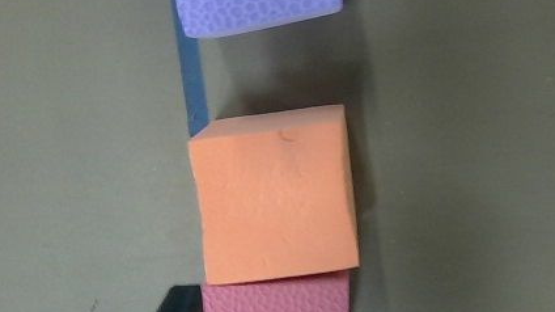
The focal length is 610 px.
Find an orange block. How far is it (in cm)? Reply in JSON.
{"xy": [272, 172], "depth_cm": 23.5}
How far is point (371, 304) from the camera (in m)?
0.309
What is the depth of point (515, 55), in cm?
28.6
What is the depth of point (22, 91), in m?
0.287
